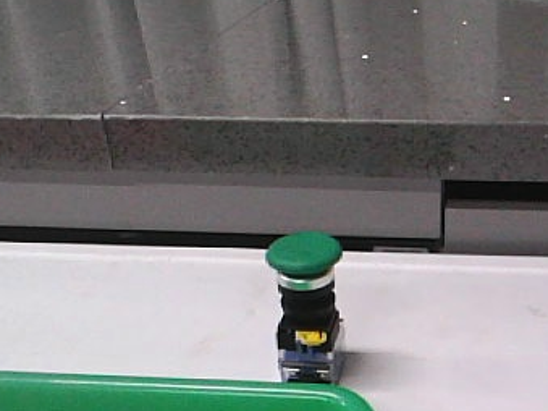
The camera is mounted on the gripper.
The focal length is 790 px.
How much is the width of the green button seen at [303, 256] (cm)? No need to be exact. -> 4 cm
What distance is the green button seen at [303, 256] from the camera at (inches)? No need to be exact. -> 15 in
